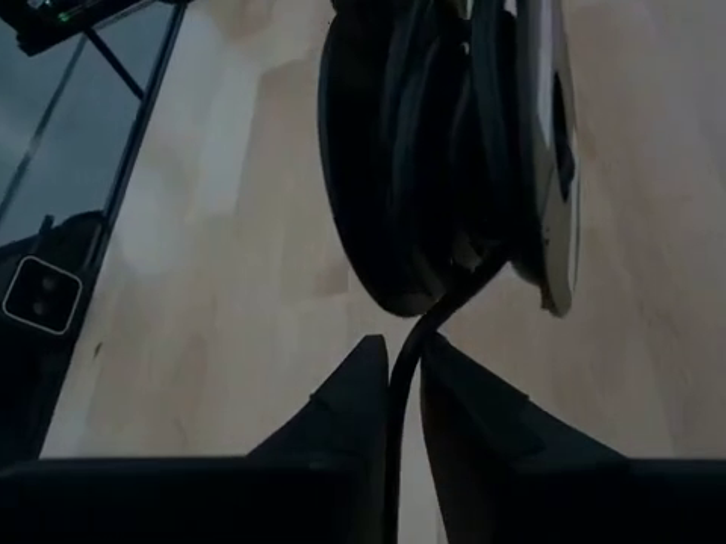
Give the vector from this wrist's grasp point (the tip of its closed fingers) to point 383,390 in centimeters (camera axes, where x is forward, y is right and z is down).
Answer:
(-2.8, -0.6, 0.0)

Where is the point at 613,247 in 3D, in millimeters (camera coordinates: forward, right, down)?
(211, 107, -11)

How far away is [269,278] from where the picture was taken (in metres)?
0.283

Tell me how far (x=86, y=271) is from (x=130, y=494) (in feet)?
1.188

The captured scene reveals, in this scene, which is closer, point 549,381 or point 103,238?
point 549,381

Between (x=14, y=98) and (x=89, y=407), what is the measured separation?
3.046 m

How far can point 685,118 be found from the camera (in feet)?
0.738

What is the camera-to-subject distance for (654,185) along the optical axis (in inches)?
8.51

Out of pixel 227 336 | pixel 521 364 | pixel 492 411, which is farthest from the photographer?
pixel 227 336

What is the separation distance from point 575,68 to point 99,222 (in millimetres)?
346

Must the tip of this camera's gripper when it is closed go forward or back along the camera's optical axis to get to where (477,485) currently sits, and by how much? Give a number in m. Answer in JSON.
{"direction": "back", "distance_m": 0.041}

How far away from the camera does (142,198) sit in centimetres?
37.3

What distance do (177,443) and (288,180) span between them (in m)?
0.167

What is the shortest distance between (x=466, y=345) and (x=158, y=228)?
0.787ft

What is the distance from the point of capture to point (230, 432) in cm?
24.4

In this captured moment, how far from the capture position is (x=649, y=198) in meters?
0.214

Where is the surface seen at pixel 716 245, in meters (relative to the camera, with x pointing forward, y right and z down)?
(0.195, 0.140, -0.010)

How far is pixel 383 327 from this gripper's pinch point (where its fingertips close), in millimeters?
129

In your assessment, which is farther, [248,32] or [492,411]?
[248,32]

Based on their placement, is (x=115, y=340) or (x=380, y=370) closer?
(x=380, y=370)

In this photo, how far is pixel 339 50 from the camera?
3.63 inches

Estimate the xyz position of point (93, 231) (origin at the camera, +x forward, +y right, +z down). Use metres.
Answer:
(0.371, -0.206, -0.030)

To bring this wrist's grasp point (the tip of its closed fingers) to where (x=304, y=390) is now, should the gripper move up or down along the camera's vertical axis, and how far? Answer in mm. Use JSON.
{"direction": "down", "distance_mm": 39}

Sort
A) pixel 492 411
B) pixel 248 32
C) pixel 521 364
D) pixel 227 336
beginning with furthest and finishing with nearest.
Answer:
pixel 248 32
pixel 227 336
pixel 521 364
pixel 492 411

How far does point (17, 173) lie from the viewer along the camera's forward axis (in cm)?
219.5

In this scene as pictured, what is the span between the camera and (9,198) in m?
2.135

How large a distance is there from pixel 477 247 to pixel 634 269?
0.454ft
